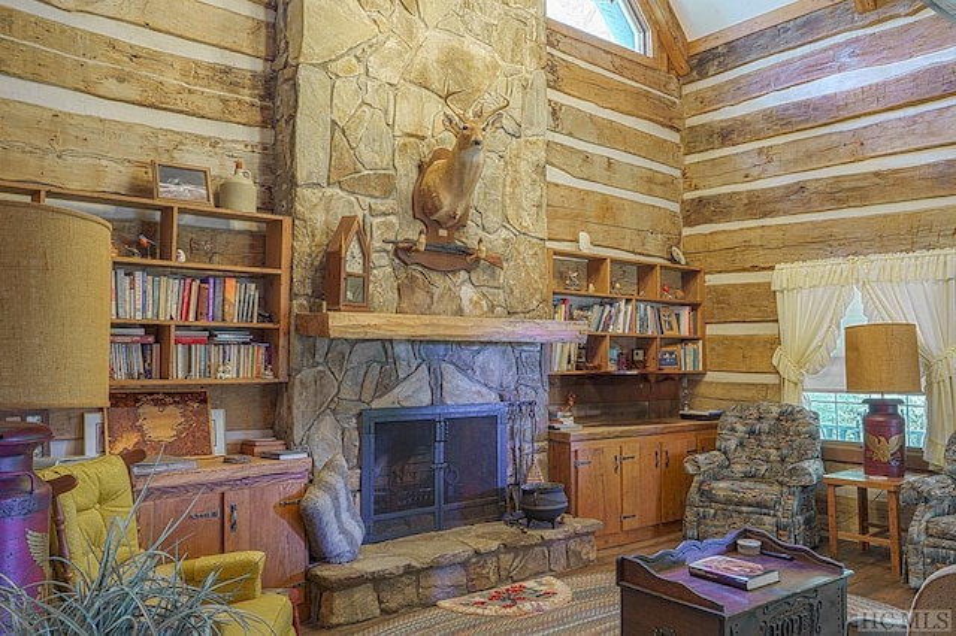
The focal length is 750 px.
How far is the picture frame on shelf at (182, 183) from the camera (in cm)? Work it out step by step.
Endpoints: (153, 179), (212, 188)
Actual span ≈ 31.8 cm
Span in pixels = √((212 − 153)² + (188 − 179)²) = 60 px
Distance = focal length × actual span ÷ span in pixels = 750 × 31.8 ÷ 60 = 397.5 cm
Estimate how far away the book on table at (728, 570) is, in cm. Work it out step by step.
Endpoints: (695, 560), (777, 582)
Actual span ≈ 33.9 cm
Span in pixels = √((777 − 695)² + (582 − 560)²) = 85 px
Distance = focal length × actual span ÷ span in pixels = 750 × 33.9 ÷ 85 = 299.1 cm
